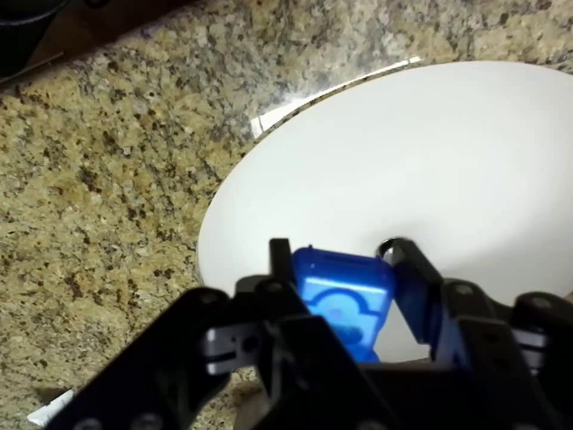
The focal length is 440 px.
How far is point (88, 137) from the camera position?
362mm

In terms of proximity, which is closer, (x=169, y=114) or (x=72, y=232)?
(x=169, y=114)

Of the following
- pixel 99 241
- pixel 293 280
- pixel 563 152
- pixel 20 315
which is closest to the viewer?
pixel 293 280

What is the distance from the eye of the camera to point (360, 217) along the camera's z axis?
16.60 inches

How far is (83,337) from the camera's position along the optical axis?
0.486m

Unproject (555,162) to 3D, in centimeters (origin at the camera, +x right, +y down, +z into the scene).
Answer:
(23.0, -4.5, 38.6)

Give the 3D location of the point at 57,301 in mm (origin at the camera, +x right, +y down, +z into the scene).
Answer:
(-244, 93, 456)

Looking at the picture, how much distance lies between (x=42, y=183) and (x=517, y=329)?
38.8cm

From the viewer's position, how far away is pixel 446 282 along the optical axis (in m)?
0.134

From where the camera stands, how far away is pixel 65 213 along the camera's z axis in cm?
40.0

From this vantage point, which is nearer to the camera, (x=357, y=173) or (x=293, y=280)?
(x=293, y=280)

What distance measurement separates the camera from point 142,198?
0.395m

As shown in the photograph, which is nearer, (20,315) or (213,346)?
(213,346)

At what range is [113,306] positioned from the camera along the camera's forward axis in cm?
46.2

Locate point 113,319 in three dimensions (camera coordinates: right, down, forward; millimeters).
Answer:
(-190, 115, 473)

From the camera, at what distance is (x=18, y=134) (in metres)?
0.359

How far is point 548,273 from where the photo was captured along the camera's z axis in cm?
45.5

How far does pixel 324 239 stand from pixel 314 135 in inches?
4.47

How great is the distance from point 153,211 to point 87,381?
27.2 centimetres

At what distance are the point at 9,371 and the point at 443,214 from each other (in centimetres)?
52.6

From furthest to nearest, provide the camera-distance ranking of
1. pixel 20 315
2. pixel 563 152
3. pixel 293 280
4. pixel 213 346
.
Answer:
pixel 20 315 > pixel 563 152 > pixel 293 280 > pixel 213 346

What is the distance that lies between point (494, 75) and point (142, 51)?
26.9cm

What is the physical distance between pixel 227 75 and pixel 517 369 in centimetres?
30.4
